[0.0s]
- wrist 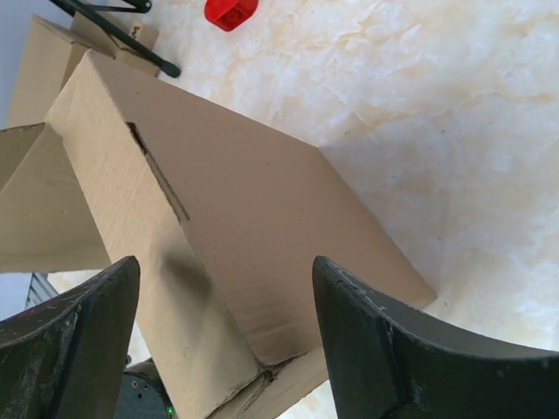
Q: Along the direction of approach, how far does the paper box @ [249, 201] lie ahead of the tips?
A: 5.4 centimeters
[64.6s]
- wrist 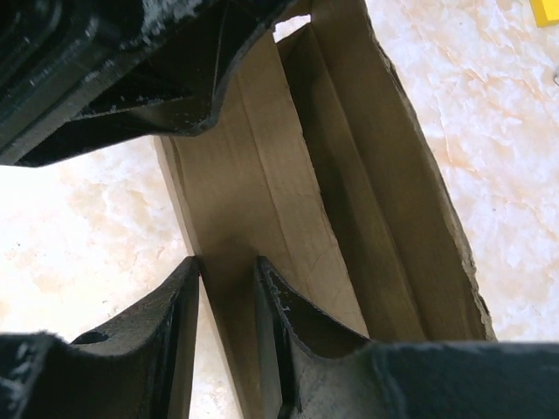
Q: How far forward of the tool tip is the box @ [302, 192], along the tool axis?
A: 2.7 centimeters
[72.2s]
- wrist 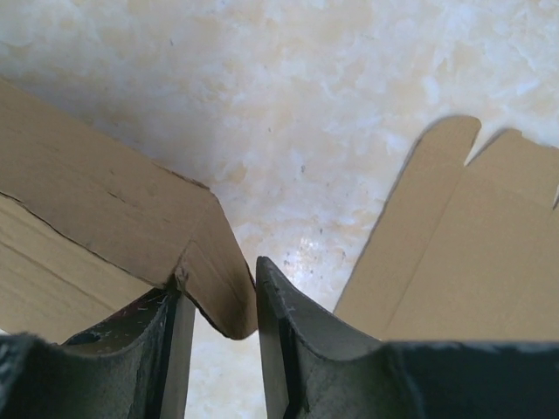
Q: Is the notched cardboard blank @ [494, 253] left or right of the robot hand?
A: right
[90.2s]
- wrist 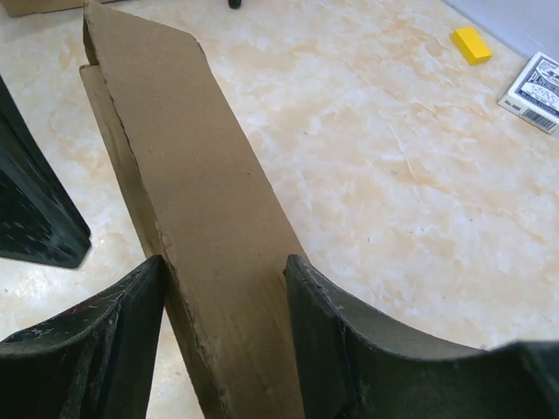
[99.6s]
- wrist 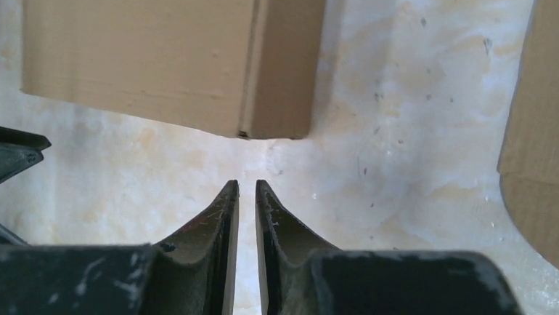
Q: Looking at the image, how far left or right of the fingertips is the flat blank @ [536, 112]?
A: right by 12.2 centimeters
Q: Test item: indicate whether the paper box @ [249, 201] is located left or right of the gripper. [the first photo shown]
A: right
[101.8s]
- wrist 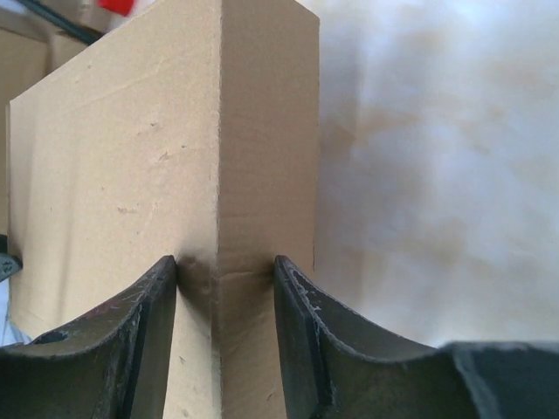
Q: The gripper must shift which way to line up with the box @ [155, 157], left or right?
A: left
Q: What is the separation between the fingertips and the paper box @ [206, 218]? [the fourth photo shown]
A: 1.9 centimeters
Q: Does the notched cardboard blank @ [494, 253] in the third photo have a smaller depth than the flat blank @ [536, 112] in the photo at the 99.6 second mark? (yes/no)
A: no
